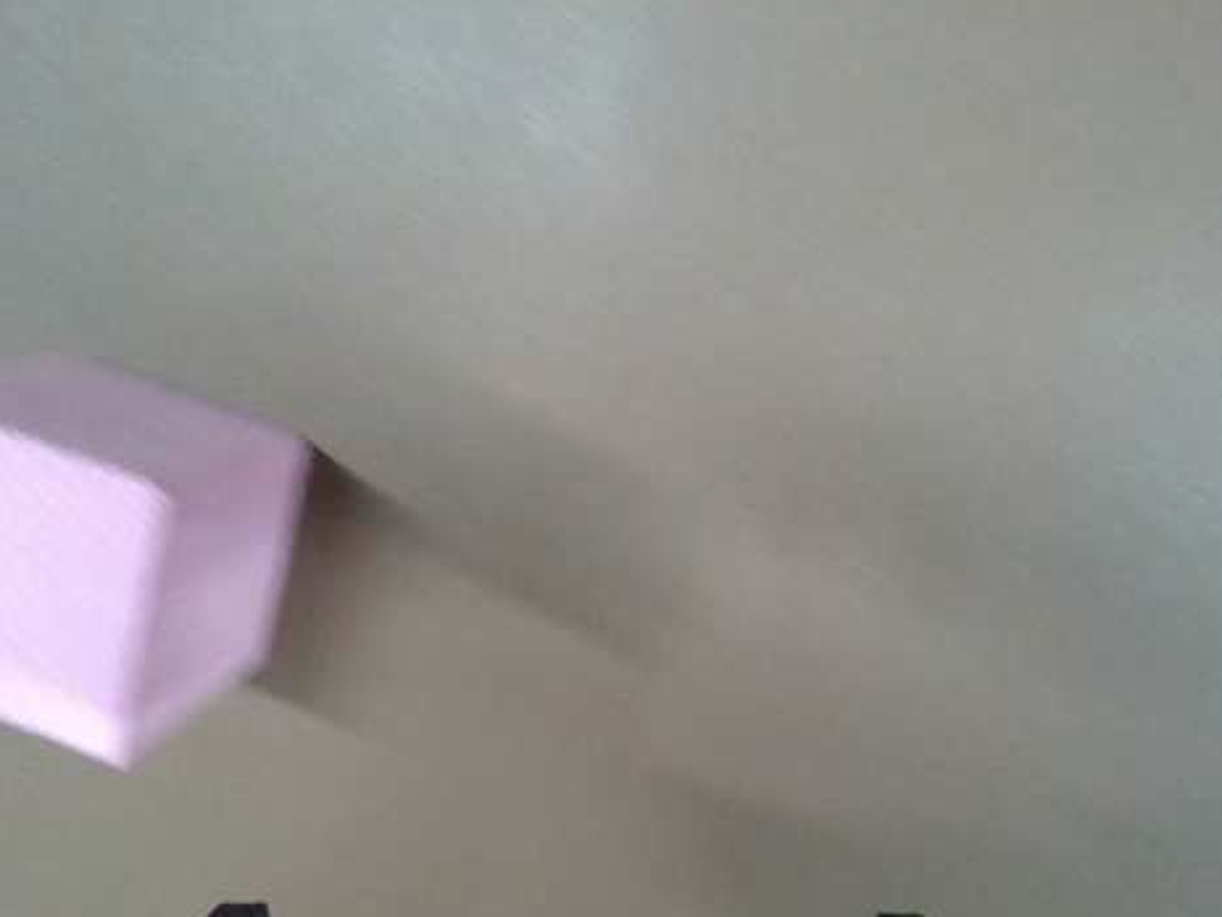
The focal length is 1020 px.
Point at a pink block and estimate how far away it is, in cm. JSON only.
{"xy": [77, 528], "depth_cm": 19.1}
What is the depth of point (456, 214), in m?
0.224
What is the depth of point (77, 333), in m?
0.243
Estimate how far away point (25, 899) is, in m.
0.295
